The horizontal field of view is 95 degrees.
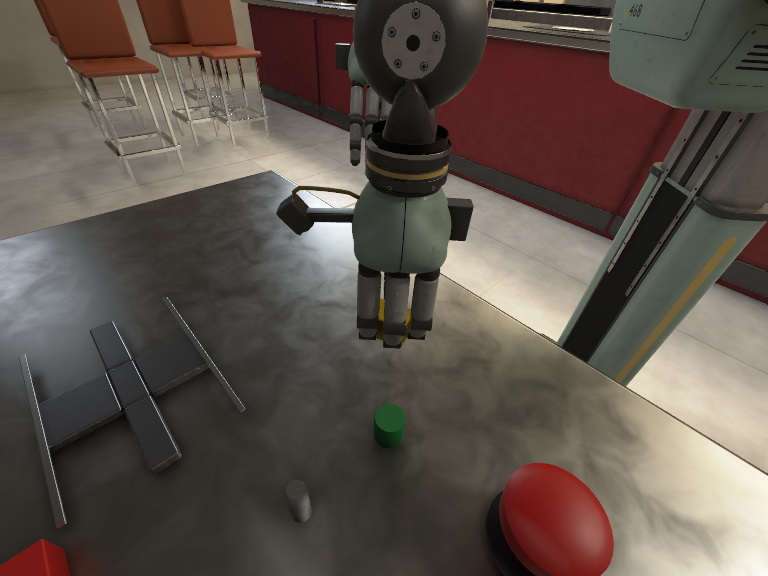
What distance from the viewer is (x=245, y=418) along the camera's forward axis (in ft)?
1.376

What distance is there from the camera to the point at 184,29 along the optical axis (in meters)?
2.938

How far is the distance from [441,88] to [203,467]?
418mm

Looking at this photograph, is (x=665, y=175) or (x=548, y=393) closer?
(x=548, y=393)

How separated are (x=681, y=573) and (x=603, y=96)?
2.418 m

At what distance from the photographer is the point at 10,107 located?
3.877m

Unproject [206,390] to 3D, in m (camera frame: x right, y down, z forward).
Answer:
(-0.225, 0.130, 0.445)

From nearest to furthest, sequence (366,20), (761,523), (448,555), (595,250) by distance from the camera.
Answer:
(366,20) < (448,555) < (761,523) < (595,250)

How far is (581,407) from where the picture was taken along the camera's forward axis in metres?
0.454

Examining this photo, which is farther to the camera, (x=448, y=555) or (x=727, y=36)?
(x=727, y=36)

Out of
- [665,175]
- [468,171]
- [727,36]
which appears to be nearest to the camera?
[727,36]

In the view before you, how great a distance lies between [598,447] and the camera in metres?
0.414

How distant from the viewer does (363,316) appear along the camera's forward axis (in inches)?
11.42

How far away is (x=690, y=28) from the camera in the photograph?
46.7 centimetres

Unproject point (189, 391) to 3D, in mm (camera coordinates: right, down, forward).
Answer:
(-246, 131, 443)

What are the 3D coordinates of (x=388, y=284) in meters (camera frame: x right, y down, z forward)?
(0.004, -0.003, 0.276)

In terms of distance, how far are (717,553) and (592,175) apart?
7.811ft

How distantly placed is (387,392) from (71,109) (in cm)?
538.3

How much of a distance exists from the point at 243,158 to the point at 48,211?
4.619 feet

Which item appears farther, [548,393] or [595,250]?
[595,250]

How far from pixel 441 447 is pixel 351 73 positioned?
51.0 centimetres

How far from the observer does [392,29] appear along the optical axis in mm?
174

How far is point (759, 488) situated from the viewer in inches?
15.27
